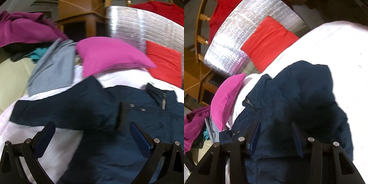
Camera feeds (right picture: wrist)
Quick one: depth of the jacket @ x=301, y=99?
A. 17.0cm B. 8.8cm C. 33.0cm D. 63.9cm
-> A
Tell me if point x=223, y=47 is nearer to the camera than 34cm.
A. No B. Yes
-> A
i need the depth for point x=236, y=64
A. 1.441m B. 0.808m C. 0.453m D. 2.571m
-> B
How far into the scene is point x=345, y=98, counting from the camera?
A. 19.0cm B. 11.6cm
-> B
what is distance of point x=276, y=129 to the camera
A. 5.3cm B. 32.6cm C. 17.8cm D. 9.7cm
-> C
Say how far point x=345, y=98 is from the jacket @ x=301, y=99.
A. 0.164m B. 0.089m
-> B
